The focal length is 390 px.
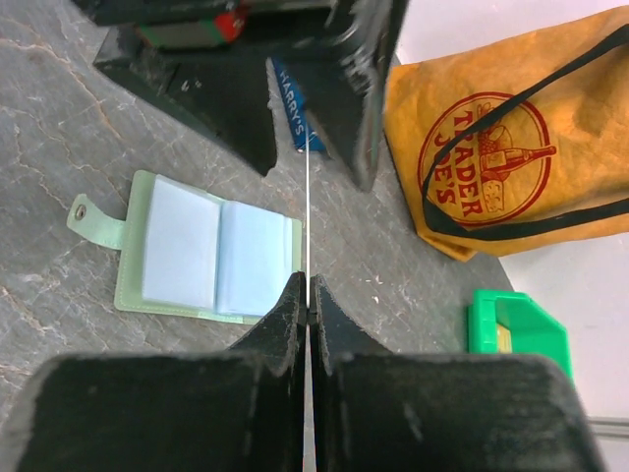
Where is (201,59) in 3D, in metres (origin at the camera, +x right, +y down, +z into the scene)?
(-0.029, -0.046, 0.100)

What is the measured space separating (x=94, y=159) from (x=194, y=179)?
0.07 metres

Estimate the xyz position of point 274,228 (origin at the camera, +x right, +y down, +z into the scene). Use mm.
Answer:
(-35, -8, 350)

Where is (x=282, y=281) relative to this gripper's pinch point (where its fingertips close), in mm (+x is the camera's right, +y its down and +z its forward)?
(-25, 22, 193)

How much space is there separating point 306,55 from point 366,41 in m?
0.01

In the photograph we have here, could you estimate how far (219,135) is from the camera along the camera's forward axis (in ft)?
0.47

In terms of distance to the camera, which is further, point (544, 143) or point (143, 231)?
point (544, 143)

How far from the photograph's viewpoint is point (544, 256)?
0.68 meters

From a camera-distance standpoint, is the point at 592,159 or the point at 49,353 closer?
the point at 49,353

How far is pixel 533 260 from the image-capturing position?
0.70 meters

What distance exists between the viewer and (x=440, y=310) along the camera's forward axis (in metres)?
0.52

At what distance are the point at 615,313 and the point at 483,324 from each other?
1.075ft

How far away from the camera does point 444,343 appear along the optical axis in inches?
19.78

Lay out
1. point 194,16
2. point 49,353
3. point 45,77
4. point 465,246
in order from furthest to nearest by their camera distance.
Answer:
point 465,246, point 45,77, point 49,353, point 194,16

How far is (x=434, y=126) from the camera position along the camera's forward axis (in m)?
0.49

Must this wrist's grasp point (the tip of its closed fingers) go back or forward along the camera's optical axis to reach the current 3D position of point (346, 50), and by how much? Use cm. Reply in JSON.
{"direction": "back", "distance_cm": 6.7}

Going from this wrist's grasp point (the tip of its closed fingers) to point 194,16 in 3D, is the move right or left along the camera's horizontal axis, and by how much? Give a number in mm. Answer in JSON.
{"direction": "left", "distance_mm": 25}

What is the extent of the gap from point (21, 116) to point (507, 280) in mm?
720

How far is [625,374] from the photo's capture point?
69.1 cm

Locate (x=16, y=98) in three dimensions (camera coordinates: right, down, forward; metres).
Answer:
(-0.195, -0.091, 0.251)

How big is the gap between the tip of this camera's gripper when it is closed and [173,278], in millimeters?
155

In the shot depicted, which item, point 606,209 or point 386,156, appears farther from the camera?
point 386,156

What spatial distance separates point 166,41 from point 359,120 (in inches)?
2.18

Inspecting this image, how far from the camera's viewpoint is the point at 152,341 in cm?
26.5

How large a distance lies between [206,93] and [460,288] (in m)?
0.52

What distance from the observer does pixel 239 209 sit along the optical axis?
1.078 ft

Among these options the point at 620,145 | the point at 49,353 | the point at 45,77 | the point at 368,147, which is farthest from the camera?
the point at 620,145
